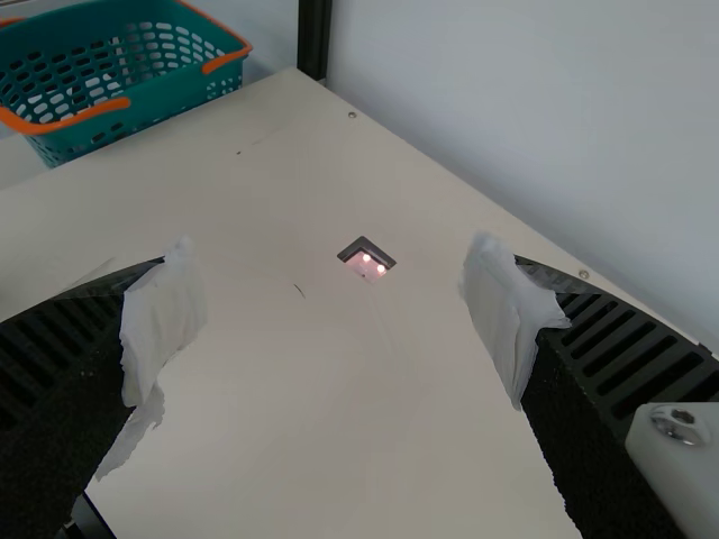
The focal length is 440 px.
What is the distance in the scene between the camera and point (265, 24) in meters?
0.85

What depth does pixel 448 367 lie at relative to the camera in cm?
50.1

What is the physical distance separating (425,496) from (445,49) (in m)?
0.58

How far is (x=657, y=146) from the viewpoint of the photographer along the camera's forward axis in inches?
20.27

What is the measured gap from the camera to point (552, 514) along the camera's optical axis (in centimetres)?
42.4

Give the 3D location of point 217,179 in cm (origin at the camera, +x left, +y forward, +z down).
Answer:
(20.3, 62.5, -12.8)

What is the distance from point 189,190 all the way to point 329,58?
0.38 metres

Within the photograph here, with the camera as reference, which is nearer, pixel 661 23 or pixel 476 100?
pixel 661 23

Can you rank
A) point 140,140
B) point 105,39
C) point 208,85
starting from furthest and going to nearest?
point 105,39, point 208,85, point 140,140

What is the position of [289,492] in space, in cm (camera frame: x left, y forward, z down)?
(6.7, 41.2, 21.0)

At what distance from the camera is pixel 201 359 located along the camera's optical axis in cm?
47.4

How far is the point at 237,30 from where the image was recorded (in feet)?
3.04

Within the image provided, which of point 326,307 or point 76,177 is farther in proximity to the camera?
point 76,177

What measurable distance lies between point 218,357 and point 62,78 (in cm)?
62.5

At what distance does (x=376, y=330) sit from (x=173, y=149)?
0.41 m

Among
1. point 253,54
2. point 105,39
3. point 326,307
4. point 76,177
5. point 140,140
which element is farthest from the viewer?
point 253,54

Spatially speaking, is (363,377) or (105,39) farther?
(105,39)

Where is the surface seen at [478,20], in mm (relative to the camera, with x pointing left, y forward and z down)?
(-156, 580, -330)

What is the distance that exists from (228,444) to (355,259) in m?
0.26

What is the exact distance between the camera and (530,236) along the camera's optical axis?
0.63 m

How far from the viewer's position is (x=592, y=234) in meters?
0.63

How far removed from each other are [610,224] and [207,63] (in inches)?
25.16

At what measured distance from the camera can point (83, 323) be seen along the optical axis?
3.39 inches
